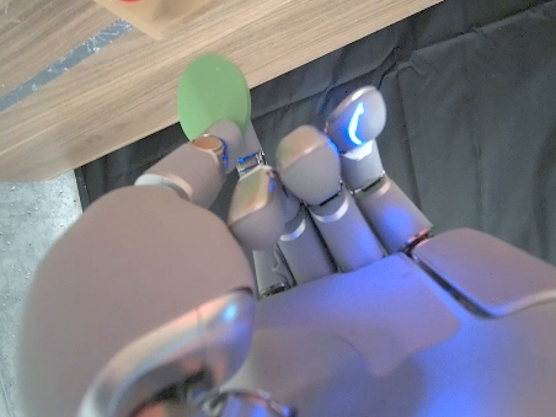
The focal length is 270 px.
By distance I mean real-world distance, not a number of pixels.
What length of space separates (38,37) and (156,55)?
0.389 ft

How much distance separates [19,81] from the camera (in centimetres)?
34.1

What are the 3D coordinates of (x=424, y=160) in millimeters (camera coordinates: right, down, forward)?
(265, -79, 485)

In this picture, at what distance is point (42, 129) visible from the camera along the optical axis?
464 mm

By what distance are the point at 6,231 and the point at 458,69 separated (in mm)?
961

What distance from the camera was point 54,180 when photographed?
2.396ft

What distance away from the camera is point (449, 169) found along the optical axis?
47.8 centimetres

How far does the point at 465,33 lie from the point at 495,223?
300mm

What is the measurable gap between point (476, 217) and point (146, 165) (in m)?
0.681

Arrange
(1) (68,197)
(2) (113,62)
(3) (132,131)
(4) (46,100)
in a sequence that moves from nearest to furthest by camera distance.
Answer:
(2) (113,62), (4) (46,100), (3) (132,131), (1) (68,197)

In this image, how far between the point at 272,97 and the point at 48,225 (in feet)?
2.067

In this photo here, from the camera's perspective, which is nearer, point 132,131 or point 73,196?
point 132,131

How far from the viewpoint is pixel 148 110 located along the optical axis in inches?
19.75

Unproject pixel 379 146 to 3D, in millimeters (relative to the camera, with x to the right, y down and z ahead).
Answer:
(187, -104, 498)

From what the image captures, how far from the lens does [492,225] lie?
0.475 meters

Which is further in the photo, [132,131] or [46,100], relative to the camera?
[132,131]

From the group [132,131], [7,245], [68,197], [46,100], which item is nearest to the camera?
[46,100]

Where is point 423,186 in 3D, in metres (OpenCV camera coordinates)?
(0.265, -0.037, 0.491)

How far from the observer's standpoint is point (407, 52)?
0.469m

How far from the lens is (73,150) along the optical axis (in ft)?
1.897

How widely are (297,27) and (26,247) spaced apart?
29.05 inches

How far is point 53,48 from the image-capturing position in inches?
12.11

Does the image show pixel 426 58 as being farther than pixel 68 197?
No
